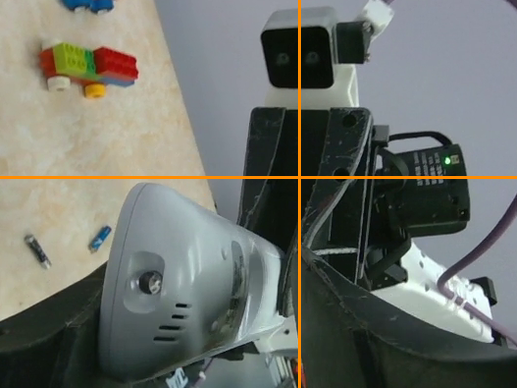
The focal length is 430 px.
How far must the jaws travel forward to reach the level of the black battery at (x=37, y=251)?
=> roughly 185 millimetres
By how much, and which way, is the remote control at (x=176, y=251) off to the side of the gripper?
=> 9 millimetres to the left
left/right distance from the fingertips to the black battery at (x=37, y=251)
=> 204 millimetres to the left
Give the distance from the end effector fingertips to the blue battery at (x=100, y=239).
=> roughly 447 millimetres
